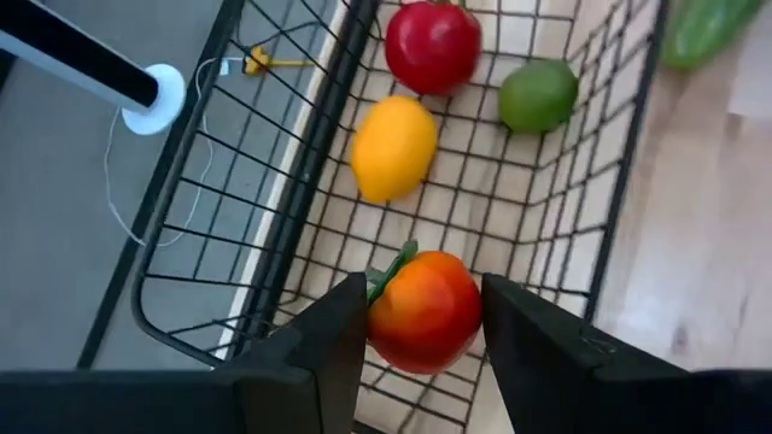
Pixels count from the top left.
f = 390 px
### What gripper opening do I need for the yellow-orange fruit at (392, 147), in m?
Something like 0.059 meters.

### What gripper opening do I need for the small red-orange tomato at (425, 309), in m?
Something like 0.028 meters.

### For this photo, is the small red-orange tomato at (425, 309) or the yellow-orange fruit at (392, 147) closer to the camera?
It's the small red-orange tomato.

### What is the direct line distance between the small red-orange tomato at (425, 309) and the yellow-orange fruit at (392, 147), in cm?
My estimate is 17.3 centimeters.

